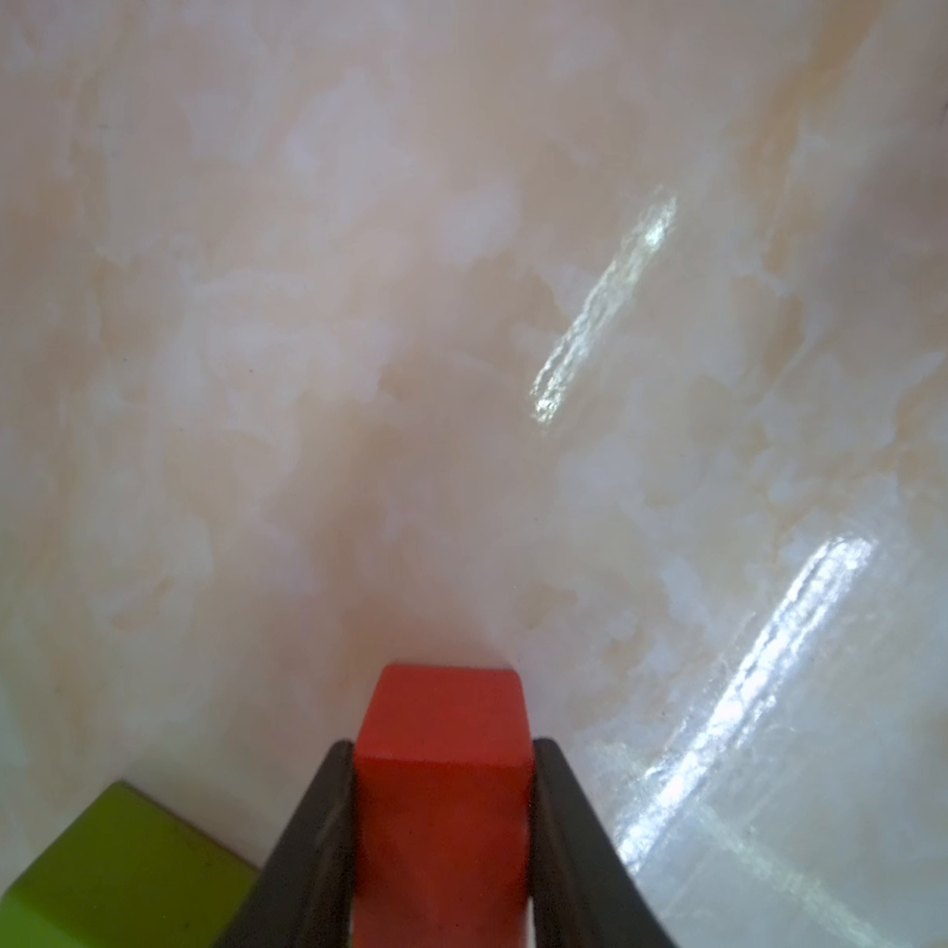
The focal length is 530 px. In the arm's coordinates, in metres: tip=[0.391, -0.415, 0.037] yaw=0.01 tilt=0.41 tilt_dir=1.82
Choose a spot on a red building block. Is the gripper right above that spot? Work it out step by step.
Red building block: pixel (442, 788)
Where the gripper would land: (444, 764)
Error right in the picture ≈ 0.001 m
Error up in the picture ≈ 0.005 m (measured parallel to the ground, though from here the point appears below the landing spot)
Picture right, in the arm's axes = (cos(yaw), sin(yaw)) = (cos(0.01), sin(0.01)) = (1.000, 0.010)
Picture up, in the arm's axes = (-sin(yaw), cos(yaw)) = (-0.010, 1.000)
Move = error right × picture right + error up × picture up = 0.001 × (1.000, 0.010) + 0.005 × (-0.010, 1.000) = (0.001, 0.005) m
Goal = tip + move = (0.391, -0.415) + (0.001, 0.005) = (0.392, -0.410) m
Length of the move = √(0.001² + 0.005²) = 0.005 m
Lined up (within 0.02 m)? 0.005 < 0.02, so yes
